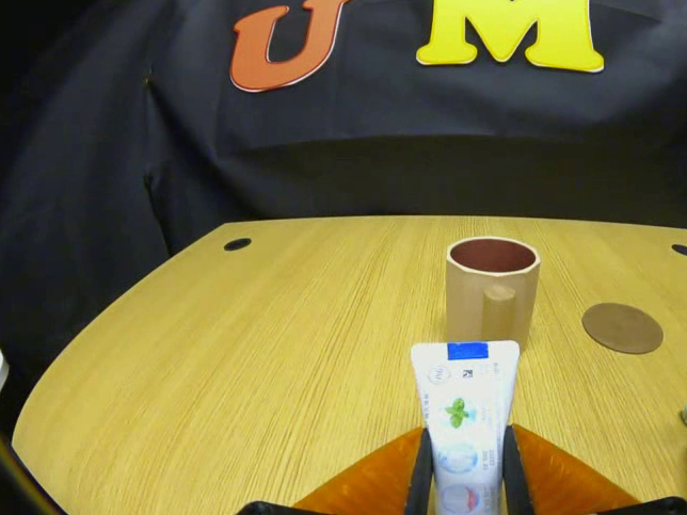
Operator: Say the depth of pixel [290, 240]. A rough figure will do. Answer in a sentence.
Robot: It's about 61cm away.
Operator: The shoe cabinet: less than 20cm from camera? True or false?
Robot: I can't tell, because I don't see any shoe cabinet.
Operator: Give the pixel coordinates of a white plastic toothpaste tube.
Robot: [465, 415]
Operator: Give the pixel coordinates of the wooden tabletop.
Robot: [238, 372]
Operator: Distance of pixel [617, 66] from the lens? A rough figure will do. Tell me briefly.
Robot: Depth: 39cm.
